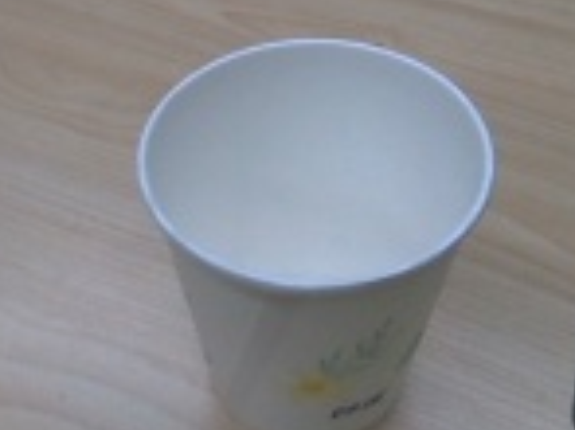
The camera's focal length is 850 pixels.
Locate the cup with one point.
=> (314, 236)
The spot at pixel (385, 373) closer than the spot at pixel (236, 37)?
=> yes
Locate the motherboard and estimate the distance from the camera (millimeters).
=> not visible
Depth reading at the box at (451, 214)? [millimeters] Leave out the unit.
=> not in frame
